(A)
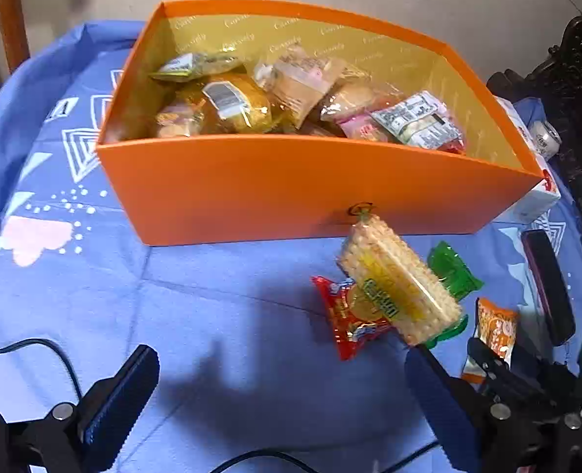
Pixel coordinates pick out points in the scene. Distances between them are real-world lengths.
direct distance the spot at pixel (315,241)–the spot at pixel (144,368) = 182 mm
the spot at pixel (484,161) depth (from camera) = 172 mm
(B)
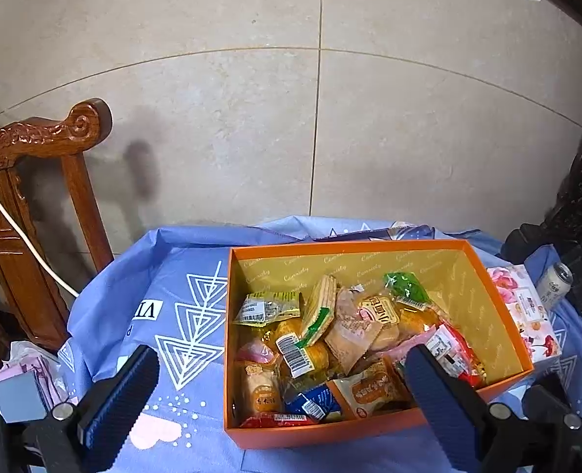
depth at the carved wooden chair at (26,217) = 367 mm
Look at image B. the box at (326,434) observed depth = 234 mm
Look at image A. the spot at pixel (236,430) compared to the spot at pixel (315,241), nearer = the spot at pixel (236,430)
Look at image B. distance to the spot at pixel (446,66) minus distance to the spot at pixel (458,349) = 63 mm
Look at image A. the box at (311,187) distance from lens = 179 mm
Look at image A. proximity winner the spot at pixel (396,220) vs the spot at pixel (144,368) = the spot at pixel (144,368)
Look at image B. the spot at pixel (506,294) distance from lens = 358 mm
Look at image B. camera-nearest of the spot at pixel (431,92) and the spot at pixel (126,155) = the spot at pixel (431,92)
